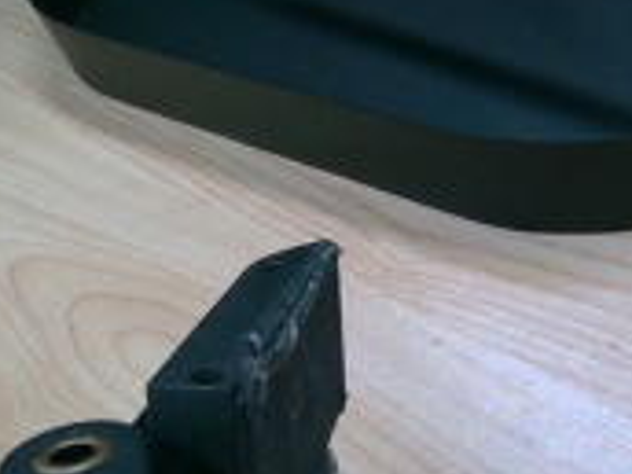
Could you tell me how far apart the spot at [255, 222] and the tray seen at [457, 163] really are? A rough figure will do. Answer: Best guess: 6 centimetres.
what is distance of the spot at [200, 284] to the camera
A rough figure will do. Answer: About 22 centimetres from the camera.
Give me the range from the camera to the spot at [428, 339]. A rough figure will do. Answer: Depth: 18 centimetres.
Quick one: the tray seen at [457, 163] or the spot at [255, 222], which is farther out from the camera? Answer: The spot at [255, 222] is the more distant one.
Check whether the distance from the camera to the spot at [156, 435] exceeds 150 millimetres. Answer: no
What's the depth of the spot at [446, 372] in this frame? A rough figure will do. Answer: Close to 17 centimetres.
